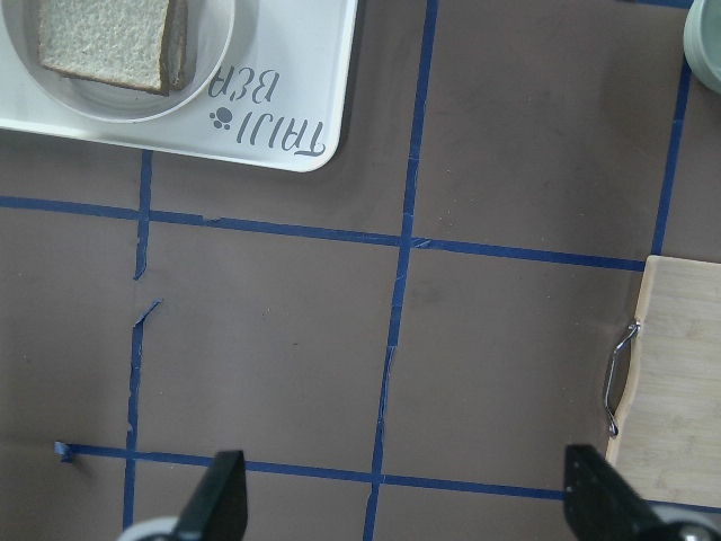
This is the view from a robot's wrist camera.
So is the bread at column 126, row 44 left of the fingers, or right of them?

Left

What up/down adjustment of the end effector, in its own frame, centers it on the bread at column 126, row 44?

0.212 meters up

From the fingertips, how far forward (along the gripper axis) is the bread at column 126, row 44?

0.292 meters

